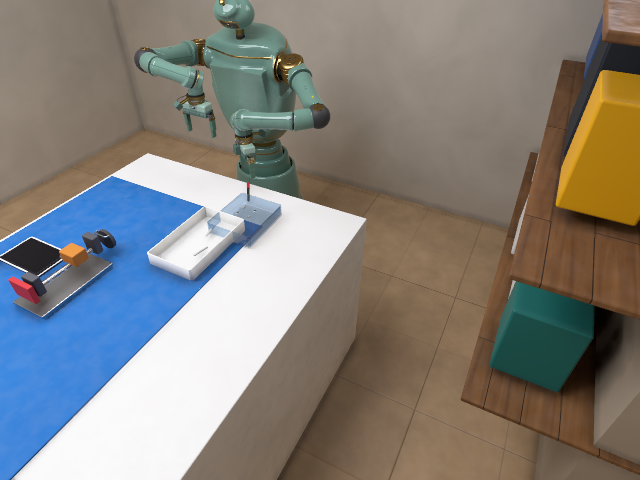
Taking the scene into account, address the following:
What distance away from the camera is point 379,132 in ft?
9.36

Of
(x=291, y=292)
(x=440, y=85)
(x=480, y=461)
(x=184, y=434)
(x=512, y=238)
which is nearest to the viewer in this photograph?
(x=184, y=434)

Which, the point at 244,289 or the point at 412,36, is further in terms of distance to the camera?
the point at 412,36

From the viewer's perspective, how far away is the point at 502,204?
2.75 meters

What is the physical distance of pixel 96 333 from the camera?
1.24m

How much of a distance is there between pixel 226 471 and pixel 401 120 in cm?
220.6

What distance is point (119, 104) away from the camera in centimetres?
356.7

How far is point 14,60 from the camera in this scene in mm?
2768

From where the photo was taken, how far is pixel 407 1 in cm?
233.8

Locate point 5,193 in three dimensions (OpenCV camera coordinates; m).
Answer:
(-2.110, -0.312, 2.962)

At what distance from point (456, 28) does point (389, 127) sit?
2.252ft

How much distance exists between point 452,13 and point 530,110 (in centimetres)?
65.7

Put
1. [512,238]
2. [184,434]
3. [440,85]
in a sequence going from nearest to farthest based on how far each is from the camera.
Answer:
[184,434], [512,238], [440,85]

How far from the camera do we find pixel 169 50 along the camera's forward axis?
1.84m

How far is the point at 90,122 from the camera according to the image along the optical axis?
3.38 m

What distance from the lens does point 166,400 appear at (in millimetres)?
1086

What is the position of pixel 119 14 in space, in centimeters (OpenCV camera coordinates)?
(-148.7, -167.3, 327.4)

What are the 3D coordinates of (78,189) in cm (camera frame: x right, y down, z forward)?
(-170.2, -35.6, 311.0)

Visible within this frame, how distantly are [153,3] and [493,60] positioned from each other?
7.614 ft

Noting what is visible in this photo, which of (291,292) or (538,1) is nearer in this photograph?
(291,292)

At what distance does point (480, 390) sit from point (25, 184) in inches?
125.38

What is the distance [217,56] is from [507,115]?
157.1 cm

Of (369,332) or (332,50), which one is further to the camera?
(332,50)
